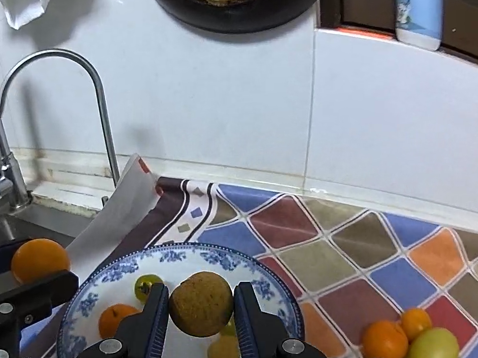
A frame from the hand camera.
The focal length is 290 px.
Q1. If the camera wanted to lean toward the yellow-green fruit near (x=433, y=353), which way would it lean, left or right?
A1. Right.

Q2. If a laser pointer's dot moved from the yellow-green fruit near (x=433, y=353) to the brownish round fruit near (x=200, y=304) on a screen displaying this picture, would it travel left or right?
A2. Left.

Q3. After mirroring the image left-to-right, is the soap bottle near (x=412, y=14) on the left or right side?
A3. Left.

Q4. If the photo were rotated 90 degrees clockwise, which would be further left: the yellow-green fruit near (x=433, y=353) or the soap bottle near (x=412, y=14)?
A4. The yellow-green fruit.

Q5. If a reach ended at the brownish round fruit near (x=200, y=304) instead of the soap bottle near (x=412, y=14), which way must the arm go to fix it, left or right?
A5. Right.

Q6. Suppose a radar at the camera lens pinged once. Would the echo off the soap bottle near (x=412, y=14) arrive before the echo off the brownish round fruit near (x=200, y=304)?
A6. No.

